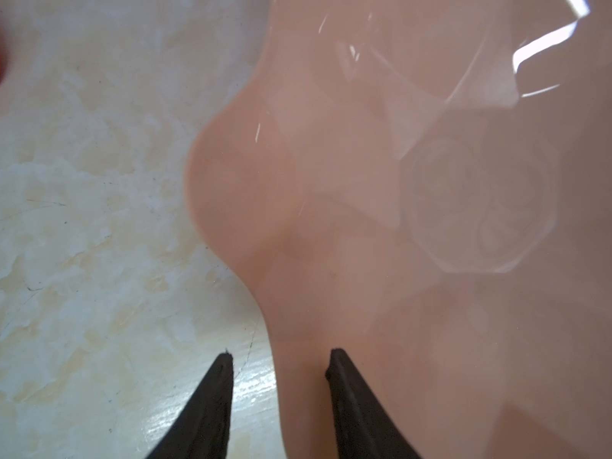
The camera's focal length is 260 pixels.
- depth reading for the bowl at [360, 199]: 140 mm
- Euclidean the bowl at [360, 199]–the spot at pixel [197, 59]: 115 mm
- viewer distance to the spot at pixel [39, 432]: 132 mm
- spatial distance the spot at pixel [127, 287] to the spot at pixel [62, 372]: 57 mm
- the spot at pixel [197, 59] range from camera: 134 mm
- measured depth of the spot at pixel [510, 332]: 148 mm
